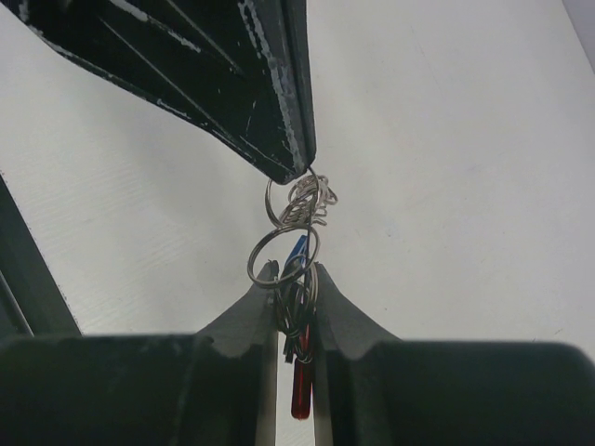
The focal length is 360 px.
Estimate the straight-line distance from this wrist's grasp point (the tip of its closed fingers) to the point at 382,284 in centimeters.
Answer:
25.2

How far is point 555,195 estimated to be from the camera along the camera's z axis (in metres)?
0.46

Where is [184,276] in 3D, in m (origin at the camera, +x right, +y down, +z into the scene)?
(-0.103, 0.044, 0.327)

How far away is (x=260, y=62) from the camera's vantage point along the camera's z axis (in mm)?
86

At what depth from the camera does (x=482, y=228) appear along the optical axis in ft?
1.39

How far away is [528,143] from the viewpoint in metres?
0.46

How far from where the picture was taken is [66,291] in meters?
0.30

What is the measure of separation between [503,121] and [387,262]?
0.799ft

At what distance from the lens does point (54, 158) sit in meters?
0.31

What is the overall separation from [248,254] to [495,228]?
0.966ft

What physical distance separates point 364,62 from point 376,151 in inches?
4.01

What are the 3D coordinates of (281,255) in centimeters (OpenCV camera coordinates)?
(-1.7, 2.7, 35.4)

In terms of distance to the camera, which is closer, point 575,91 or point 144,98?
point 144,98

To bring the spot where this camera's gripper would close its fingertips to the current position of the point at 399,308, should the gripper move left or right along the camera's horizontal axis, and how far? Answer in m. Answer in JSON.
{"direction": "right", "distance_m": 0.108}

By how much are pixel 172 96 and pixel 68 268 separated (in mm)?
265

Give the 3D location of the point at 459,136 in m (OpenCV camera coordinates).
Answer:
(0.191, -0.109, 0.428)

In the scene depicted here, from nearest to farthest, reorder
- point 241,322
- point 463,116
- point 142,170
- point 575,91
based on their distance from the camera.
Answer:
point 241,322, point 142,170, point 463,116, point 575,91

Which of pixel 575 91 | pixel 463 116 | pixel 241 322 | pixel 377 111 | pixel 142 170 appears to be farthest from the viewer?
pixel 575 91

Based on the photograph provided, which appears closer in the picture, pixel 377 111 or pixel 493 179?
pixel 377 111

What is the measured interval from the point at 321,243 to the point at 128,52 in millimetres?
285

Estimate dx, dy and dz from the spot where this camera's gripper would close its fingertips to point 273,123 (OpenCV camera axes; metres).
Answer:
(-0.005, -0.046, -0.050)

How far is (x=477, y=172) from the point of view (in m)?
0.43

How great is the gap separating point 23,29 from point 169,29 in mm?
329

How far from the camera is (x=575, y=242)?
46.2cm

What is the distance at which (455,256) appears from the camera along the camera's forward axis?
41.0 centimetres

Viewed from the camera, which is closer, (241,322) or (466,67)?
(241,322)

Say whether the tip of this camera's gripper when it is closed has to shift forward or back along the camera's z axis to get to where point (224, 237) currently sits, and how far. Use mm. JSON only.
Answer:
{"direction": "forward", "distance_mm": 191}
